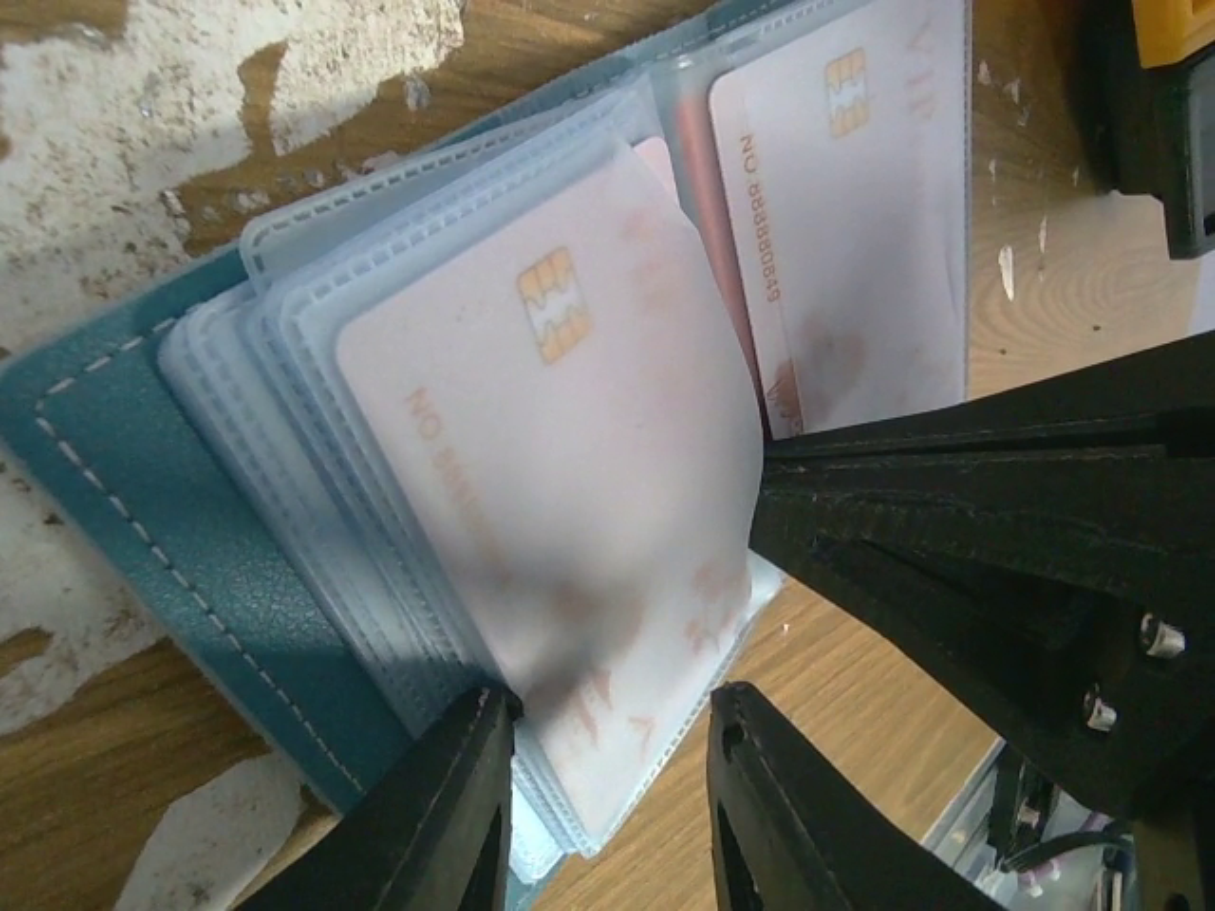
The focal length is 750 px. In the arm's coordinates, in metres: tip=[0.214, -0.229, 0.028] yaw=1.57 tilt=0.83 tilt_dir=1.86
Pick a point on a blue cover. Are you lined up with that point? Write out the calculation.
Blue cover: pixel (95, 426)
Where the gripper would land if lowered vertically: (567, 707)
Gap right in the picture ~ -0.046 m
Gap up in the picture ~ 0.045 m
Picture right, in the arm's axes = (cos(yaw), sin(yaw)) = (cos(1.57), sin(1.57)) = (0.001, 1.000)
Picture up, in the arm's axes = (-sin(yaw), cos(yaw)) = (-1.000, 0.001)
Move = gap right * picture right + gap up * picture up = -0.046 * (0.001, 1.000) + 0.045 * (-1.000, 0.001) = (-0.045, -0.046) m
Target = tip + move = (0.214, -0.229) + (-0.045, -0.046) = (0.169, -0.275) m
Length of the move = sqrt((-0.045)**2 + (-0.046)**2) = 0.064 m
Lined up (within 0.02 m)? 0.064 >= 0.02, so no
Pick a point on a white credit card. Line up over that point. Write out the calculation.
White credit card: pixel (555, 397)
Where the gripper would land if lowered vertically: (567, 707)
Gap right in the picture ~ -0.002 m
Gap up in the picture ~ 0.043 m
Picture right, in the arm's axes = (cos(yaw), sin(yaw)) = (cos(1.57), sin(1.57)) = (0.001, 1.000)
Picture up, in the arm's axes = (-sin(yaw), cos(yaw)) = (-1.000, 0.001)
Move = gap right * picture right + gap up * picture up = -0.002 * (0.001, 1.000) + 0.043 * (-1.000, 0.001) = (-0.043, -0.002) m
Target = tip + move = (0.214, -0.229) + (-0.043, -0.002) = (0.171, -0.231) m
Length of the move = sqrt((-0.043)**2 + (-0.002)**2) = 0.043 m
Lined up to begin with (within 0.02 m)? 0.043 >= 0.02, so no
